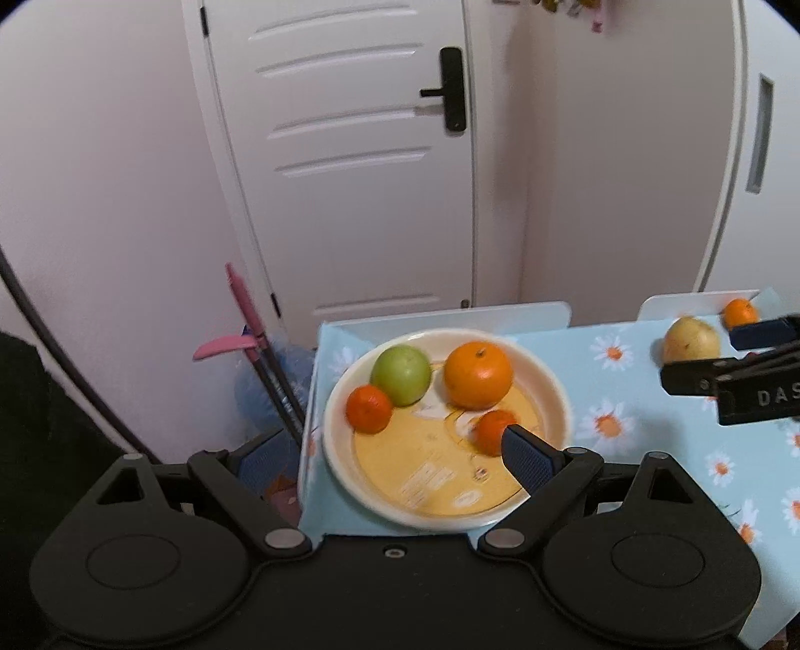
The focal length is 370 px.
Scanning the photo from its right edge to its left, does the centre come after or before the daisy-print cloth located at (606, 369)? After.
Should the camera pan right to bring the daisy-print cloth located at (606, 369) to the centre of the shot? Yes.
